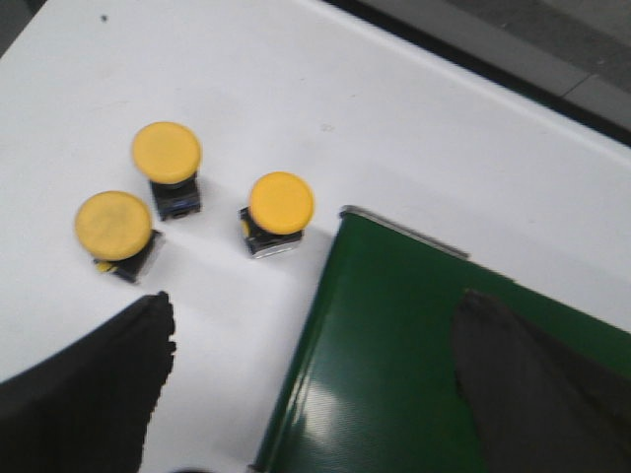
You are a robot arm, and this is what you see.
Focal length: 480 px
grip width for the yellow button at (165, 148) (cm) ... 4
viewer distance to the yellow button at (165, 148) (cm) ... 27
